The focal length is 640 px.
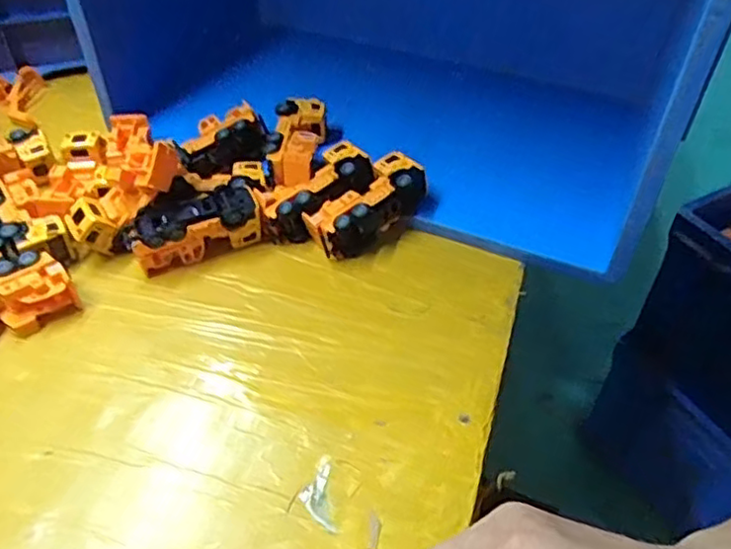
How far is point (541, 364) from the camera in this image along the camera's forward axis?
128.1 centimetres

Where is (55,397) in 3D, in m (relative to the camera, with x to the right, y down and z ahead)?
(-0.210, 0.083, 0.433)

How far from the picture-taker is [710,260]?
2.645ft

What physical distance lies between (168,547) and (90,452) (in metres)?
0.09

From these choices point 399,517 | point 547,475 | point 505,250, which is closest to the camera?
point 399,517

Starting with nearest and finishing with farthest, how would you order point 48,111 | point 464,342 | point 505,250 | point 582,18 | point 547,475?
1. point 464,342
2. point 505,250
3. point 582,18
4. point 48,111
5. point 547,475

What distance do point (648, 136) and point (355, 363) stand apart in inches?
21.67

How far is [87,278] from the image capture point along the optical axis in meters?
0.51

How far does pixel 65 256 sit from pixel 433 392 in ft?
1.01

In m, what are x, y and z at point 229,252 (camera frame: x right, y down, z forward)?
(-0.113, -0.019, 0.534)

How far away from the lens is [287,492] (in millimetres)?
387

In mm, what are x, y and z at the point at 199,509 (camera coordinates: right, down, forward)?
(-98, 138, 375)

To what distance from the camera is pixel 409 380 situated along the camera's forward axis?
0.44m

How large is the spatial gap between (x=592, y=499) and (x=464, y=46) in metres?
0.87

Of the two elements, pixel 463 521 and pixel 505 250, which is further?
pixel 505 250

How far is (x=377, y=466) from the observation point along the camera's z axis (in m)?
0.40

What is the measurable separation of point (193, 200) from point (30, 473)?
0.23 m

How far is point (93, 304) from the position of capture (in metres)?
0.49

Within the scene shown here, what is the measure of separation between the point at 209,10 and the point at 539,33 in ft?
1.56

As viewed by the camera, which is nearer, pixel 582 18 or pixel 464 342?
pixel 464 342

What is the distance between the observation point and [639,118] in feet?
2.51

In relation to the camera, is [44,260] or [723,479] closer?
[44,260]

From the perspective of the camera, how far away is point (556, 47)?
2.290ft
